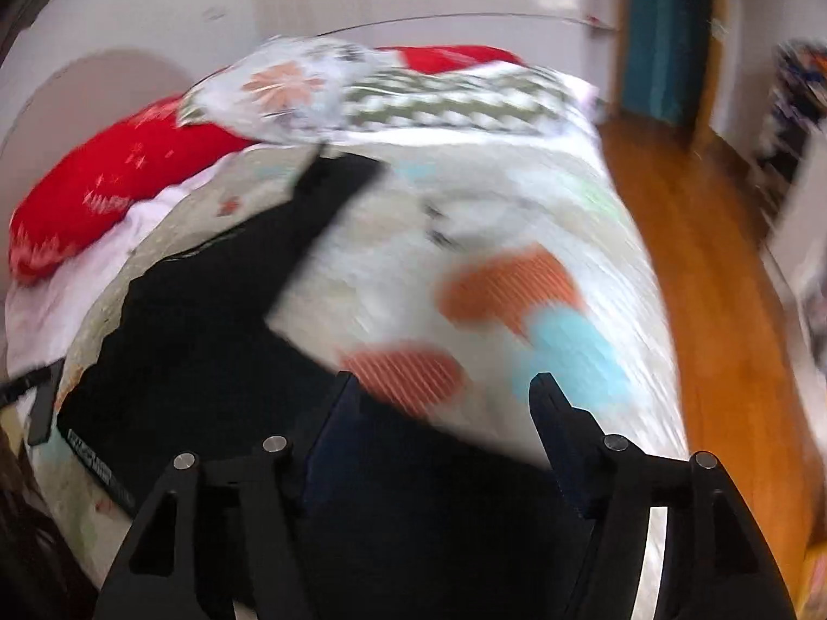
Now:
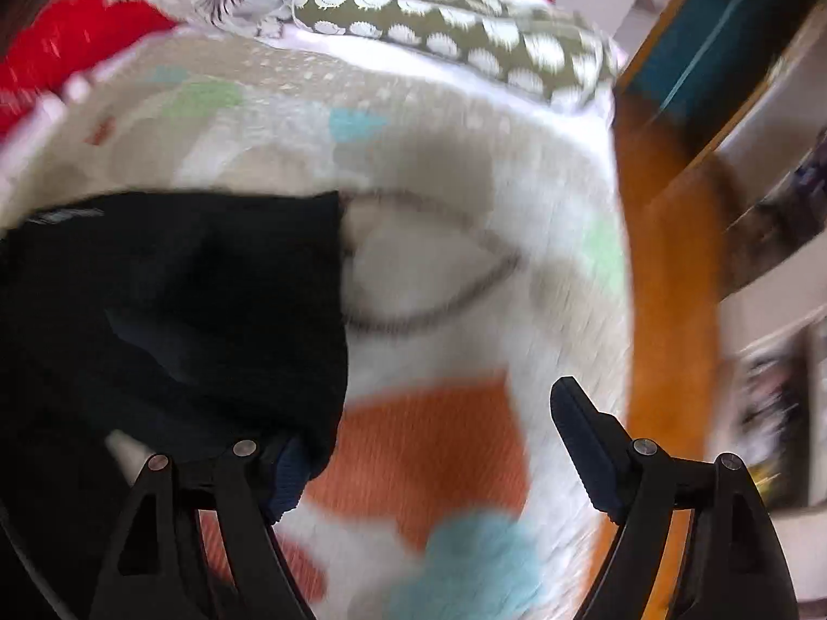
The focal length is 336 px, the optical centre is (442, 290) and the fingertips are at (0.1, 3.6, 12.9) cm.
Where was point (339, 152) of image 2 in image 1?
[417, 183]
